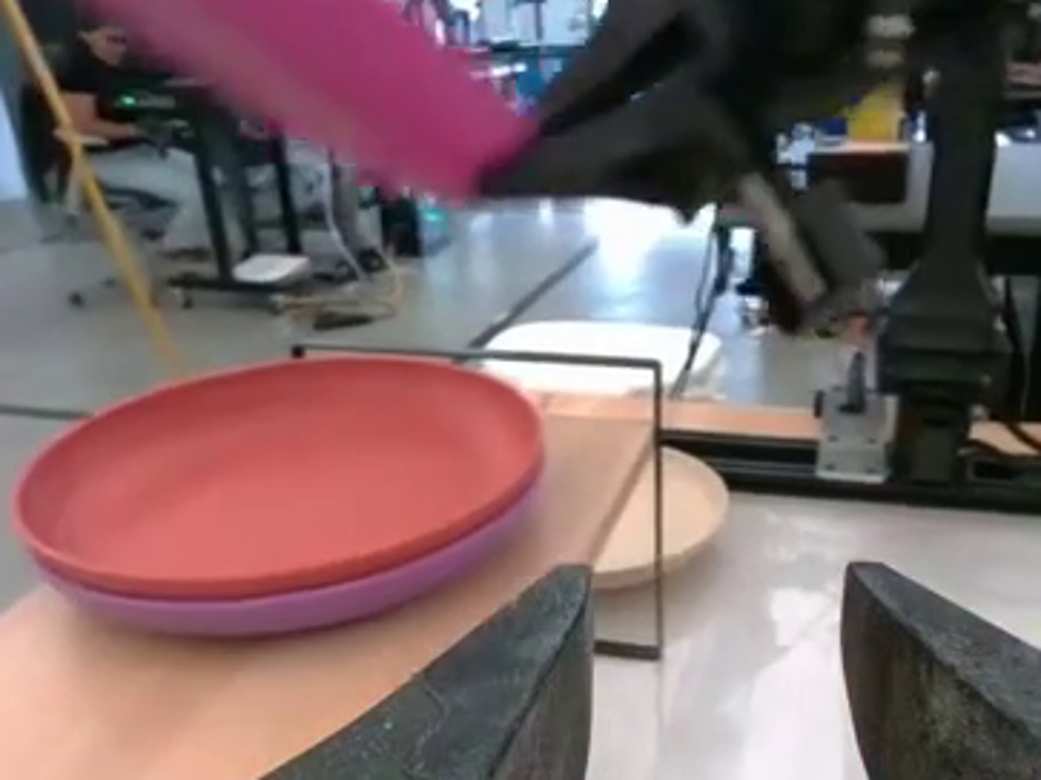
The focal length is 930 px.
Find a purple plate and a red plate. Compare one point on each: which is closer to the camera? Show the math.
Purple plate: pixel (308, 609), depth ≈ 29.5 cm
Red plate: pixel (271, 480), depth ≈ 39.2 cm
Depths: 29.5 < 39.2
Closer to the camera: purple plate
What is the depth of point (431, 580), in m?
0.319
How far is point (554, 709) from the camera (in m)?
0.081
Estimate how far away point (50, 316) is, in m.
3.945
